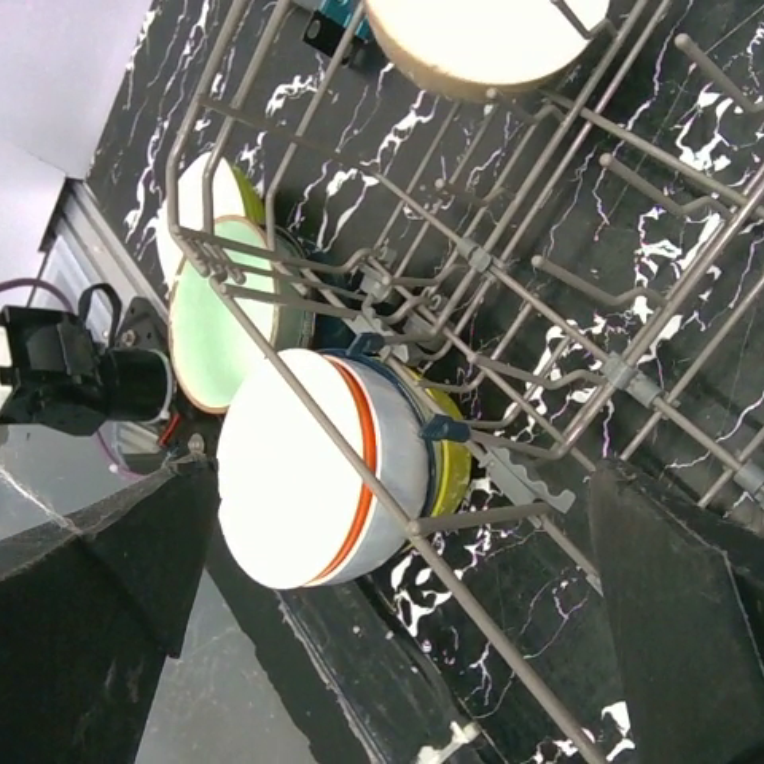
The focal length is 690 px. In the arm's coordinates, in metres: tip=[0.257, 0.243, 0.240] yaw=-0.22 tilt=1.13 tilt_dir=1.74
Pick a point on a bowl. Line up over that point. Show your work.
Bowl: pixel (215, 350)
Going straight down, the gripper lands at: (714, 468)
Gap right in the image ≈ -0.287 m
Gap up in the image ≈ 0.080 m
Image right, in the arm's axes = (cos(yaw), sin(yaw)) = (cos(-0.22), sin(-0.22)) = (0.976, -0.218)
Image up, in the arm's axes = (-sin(yaw), cos(yaw)) = (0.218, 0.976)
Move = gap right · image right + gap up · image up = -0.287 · (0.976, -0.218) + 0.080 · (0.218, 0.976) = (-0.263, 0.141) m
New position = tip + move = (0.257, 0.243) + (-0.263, 0.141) = (-0.006, 0.384) m
Length of the move = √((-0.263)² + 0.141²) = 0.298 m
Lined up to begin with (within 0.02 m)? 0.298 ≥ 0.02, so no
